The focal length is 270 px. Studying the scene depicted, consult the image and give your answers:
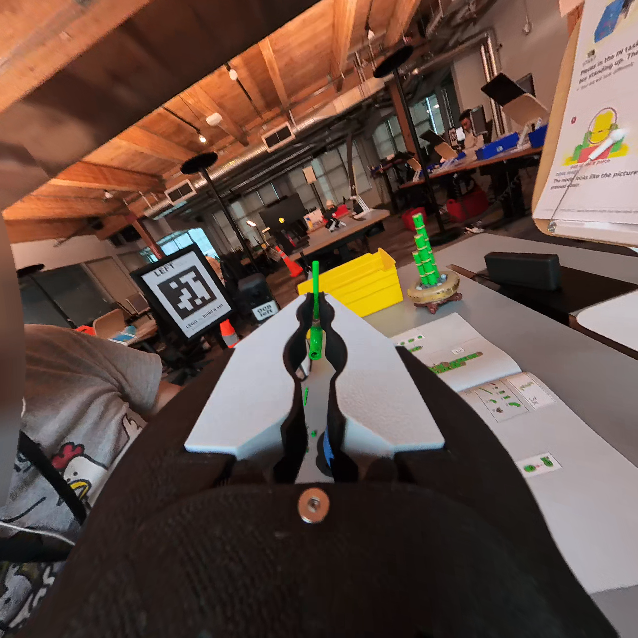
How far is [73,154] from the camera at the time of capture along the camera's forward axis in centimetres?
261.7

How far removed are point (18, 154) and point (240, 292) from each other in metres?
3.865

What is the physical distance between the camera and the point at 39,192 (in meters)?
4.790

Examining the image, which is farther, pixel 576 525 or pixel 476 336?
pixel 476 336

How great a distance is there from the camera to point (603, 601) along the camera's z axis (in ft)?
0.533

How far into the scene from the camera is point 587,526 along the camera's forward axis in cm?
19.2

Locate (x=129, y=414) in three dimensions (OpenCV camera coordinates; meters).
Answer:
(-0.283, 0.142, 0.399)

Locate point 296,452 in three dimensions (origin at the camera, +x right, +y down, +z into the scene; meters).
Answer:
(-0.032, 0.185, 0.371)

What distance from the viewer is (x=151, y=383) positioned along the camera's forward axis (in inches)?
18.68

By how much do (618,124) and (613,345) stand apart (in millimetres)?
230

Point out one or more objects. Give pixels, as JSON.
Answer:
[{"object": "ceiling", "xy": [207, 114]}]

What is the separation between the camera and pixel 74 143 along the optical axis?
8.450ft

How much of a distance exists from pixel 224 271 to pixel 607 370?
355.6 centimetres

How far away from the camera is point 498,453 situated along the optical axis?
0.062 m

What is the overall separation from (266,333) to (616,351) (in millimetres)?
404

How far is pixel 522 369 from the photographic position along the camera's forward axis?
0.333m

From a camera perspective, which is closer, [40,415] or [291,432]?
[291,432]

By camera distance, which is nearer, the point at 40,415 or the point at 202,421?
the point at 202,421
